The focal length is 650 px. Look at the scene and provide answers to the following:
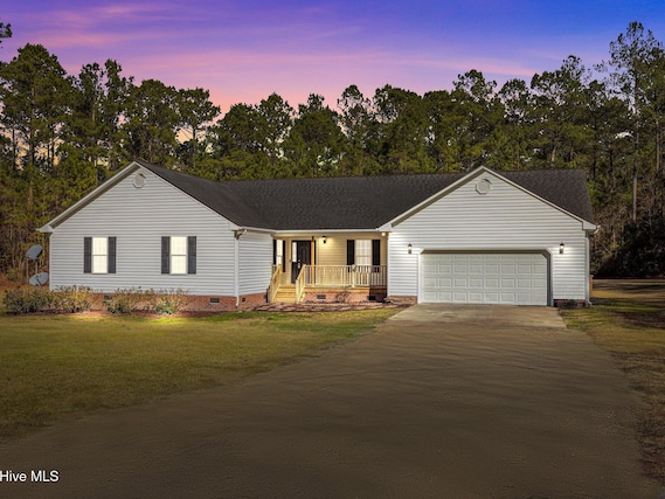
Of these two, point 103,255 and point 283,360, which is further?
point 103,255

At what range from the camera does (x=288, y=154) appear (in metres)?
61.9

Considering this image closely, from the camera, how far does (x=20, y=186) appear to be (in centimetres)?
4700

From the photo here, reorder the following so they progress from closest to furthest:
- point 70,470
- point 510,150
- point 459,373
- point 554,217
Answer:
point 70,470 < point 459,373 < point 554,217 < point 510,150

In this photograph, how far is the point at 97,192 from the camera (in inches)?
1057

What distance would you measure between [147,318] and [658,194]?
5000 cm

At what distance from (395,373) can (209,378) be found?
328cm

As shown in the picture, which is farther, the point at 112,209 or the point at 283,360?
the point at 112,209

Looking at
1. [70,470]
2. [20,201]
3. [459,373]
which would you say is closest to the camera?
[70,470]

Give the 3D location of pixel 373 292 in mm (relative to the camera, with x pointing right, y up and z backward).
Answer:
(1753, -1854, -27972)

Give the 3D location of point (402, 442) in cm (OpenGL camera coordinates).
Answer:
(77, -211, -713)

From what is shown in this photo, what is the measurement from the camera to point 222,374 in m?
11.6

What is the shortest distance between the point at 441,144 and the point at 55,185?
3311 centimetres

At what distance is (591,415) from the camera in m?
8.46

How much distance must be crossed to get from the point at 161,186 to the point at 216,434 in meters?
20.1

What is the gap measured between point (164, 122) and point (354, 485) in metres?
58.7

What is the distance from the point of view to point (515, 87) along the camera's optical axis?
68318 millimetres

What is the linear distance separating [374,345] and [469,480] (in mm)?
9593

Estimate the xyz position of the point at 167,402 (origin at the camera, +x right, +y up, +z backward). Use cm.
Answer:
(-235, -218, -926)

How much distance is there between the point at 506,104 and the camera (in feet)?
225

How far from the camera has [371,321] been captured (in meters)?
20.8

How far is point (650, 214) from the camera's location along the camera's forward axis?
2110 inches

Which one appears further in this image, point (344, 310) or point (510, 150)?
point (510, 150)
